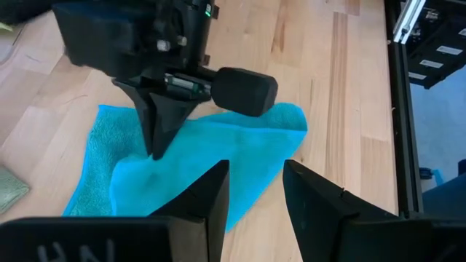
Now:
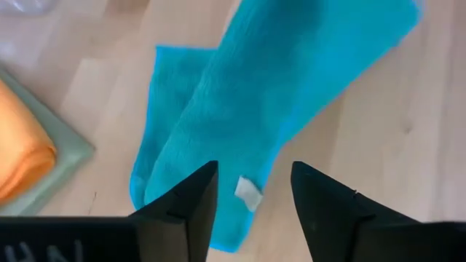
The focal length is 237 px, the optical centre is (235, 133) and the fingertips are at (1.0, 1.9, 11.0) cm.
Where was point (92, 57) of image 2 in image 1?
[37, 106]
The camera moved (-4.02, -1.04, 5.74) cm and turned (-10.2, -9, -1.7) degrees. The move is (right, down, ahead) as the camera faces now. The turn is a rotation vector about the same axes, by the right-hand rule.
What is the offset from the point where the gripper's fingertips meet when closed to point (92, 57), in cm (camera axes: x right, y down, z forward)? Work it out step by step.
Match in image 1: (37, 106)
Lens distortion: small
With the camera's turn undone = (37, 106) rotated by (10.2, 9, 1.7) degrees = (89, 62)
Disparity in y = 62 - 57 = 5 px, too small to triangulate
Depth ~ 26.3 cm
Right of the camera = (x - centre x) * depth / focal length = (92 - 235) * 26.3 / 237 = -15.9 cm
Down from the camera = (y - centre y) * depth / focal length = (57 - 133) * 26.3 / 237 = -8.4 cm
From the fingertips = (right, down, depth) - fingertips = (-15.9, -8.4, 26.3) - (1.0, 1.9, 11.0) = (-16.9, -10.3, 15.3) cm
Between the fingers? no
